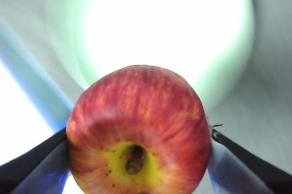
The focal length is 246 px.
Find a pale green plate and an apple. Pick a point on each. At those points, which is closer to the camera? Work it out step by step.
Pale green plate: at (153, 25), depth ≈ 27.1 cm
Apple: at (139, 138), depth ≈ 9.9 cm
Compare the depths: 9.9 < 27.1
Answer: apple
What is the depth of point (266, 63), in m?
0.244
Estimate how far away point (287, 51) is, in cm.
23.9
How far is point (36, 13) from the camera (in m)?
0.317
